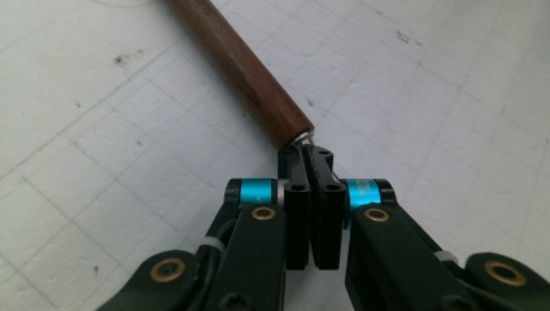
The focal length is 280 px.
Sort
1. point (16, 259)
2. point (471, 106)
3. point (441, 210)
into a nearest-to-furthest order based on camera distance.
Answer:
point (16, 259), point (441, 210), point (471, 106)

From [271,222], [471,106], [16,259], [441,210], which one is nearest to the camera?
[271,222]

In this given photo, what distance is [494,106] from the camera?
0.144 metres

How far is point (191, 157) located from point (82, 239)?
46mm

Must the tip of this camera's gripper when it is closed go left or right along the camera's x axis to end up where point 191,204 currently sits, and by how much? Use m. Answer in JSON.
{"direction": "left", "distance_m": 0.042}

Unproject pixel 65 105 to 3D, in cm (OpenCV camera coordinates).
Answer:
(-8.6, -2.0, 11.5)

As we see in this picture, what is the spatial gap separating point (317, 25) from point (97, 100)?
0.114 m

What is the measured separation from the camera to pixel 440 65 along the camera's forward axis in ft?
0.496

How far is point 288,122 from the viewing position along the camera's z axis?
9.4cm

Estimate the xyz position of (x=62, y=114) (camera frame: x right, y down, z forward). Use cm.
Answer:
(-8.6, -1.6, 11.3)

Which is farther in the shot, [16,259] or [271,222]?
[16,259]

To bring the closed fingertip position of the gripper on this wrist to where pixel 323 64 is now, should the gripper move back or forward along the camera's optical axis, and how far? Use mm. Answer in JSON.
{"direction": "forward", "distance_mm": 29}

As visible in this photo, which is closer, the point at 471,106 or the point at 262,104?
the point at 262,104

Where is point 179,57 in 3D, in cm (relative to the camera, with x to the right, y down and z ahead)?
(-4.4, -4.6, 13.2)

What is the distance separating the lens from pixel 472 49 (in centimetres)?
16.0

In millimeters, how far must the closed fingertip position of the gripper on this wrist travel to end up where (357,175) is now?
25

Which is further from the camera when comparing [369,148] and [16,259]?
[369,148]

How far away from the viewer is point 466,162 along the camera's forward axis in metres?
0.128

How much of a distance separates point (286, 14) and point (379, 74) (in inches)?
2.35

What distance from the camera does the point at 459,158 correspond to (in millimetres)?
128

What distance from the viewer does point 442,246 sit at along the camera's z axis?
11.0 centimetres

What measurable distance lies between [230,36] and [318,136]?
55 mm

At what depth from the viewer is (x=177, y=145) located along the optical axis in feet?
0.374

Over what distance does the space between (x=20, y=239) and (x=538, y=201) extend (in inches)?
8.08

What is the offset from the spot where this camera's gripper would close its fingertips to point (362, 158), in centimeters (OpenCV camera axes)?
(2.8, -0.5, 1.0)

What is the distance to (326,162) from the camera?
0.273ft

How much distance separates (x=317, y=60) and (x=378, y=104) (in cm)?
3.7
